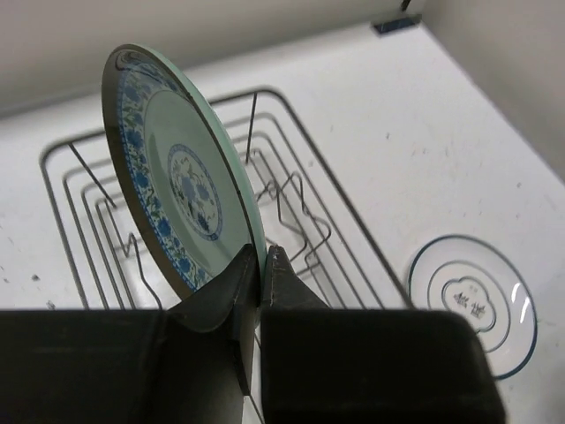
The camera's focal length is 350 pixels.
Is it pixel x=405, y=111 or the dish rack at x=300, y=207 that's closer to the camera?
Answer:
dish rack at x=300, y=207
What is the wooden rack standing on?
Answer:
The rack is metal wire, on a white surface.
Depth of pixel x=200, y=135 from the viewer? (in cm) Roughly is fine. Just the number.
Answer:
16
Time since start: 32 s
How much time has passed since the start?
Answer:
32 seconds have passed since the start.
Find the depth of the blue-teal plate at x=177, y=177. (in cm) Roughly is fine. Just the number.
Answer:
19
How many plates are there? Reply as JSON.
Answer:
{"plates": 2}
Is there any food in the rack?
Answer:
No, there is no food in the rack.
